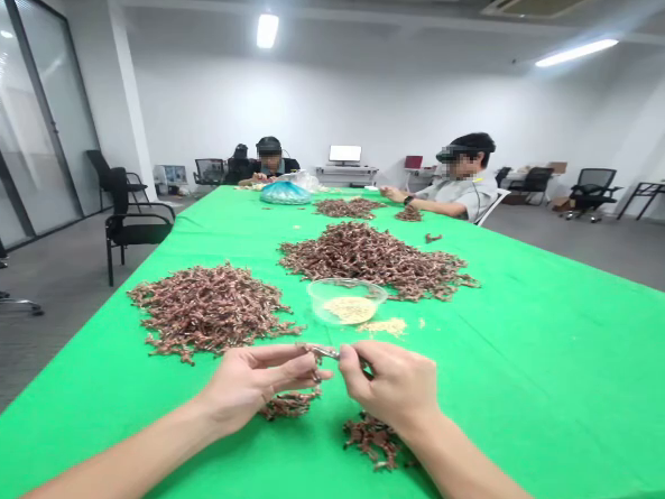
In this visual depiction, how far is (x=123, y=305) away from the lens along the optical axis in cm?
58.7

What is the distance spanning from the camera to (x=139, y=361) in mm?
424

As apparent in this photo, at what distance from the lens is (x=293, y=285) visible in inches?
30.14

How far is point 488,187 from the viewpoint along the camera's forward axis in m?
2.168

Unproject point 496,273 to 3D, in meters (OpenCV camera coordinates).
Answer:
(0.422, 0.088, 0.980)

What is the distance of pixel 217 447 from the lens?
30.0cm

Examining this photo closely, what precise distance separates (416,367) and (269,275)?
1.782ft

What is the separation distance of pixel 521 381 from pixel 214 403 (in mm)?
396

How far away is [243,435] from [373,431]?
0.448 ft

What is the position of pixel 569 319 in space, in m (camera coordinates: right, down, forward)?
(0.442, 0.179, 0.701)

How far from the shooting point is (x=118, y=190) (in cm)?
225.4

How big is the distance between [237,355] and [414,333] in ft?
1.154

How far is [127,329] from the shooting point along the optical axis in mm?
504

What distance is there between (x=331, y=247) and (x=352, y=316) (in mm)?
302

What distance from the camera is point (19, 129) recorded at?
5512 millimetres

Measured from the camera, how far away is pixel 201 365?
1.435 feet

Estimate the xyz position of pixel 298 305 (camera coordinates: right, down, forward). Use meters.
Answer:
(-0.064, 0.141, 0.658)
